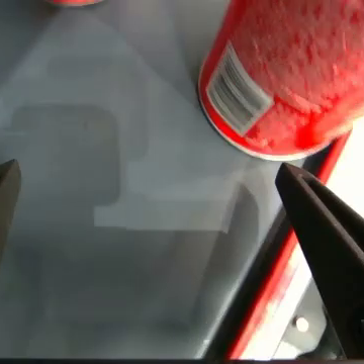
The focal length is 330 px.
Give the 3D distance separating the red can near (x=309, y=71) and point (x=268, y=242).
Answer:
74 mm
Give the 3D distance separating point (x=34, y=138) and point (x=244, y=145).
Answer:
94 mm
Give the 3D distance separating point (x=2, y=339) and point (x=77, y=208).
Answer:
61 mm
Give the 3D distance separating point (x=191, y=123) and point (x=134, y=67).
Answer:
39 mm
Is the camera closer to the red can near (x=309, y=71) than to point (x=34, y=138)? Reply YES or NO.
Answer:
YES
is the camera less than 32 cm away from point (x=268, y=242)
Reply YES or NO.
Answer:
YES
